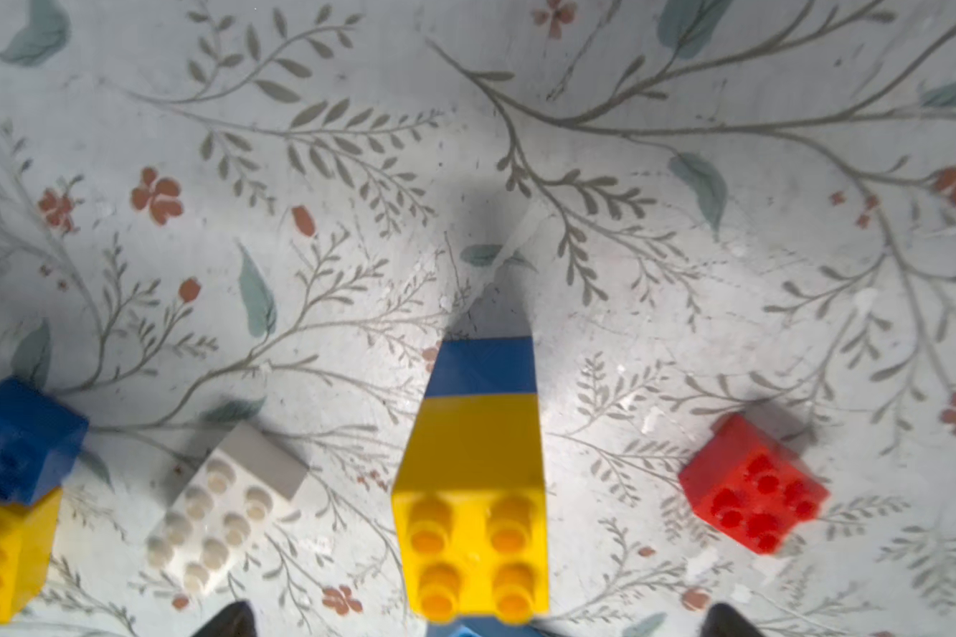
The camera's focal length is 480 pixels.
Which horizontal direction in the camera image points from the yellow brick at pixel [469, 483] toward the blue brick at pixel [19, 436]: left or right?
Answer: left
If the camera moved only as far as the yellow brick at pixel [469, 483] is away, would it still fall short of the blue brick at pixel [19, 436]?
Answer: yes
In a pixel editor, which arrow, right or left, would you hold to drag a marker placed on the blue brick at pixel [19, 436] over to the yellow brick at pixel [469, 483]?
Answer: right
